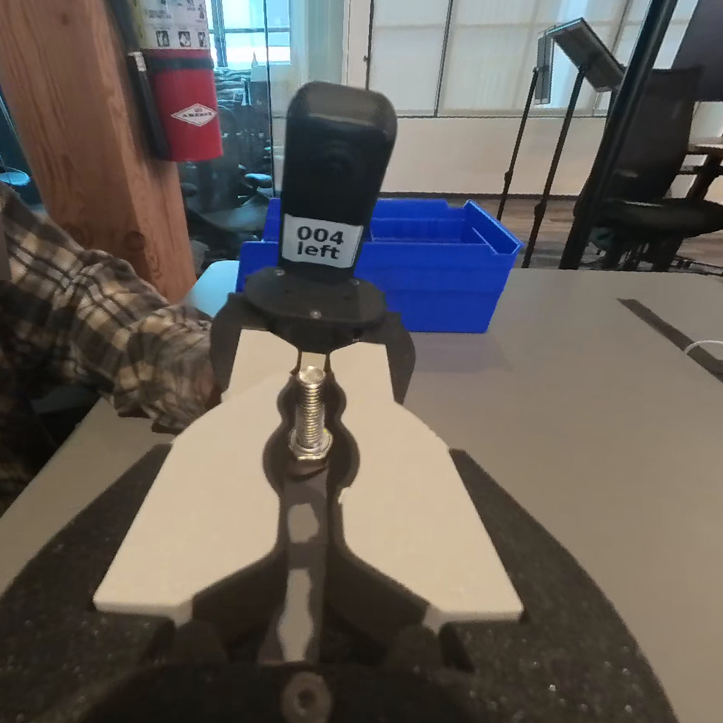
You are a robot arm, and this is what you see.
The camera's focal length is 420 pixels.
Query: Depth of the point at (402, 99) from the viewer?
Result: About 454.9 cm.
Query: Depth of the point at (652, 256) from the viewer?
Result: About 307.7 cm.
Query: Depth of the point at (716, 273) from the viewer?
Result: About 319.0 cm.
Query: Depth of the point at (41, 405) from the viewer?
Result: About 40.6 cm.
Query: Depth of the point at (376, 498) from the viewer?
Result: About 8.0 cm.
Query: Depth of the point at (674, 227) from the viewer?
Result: About 216.3 cm.
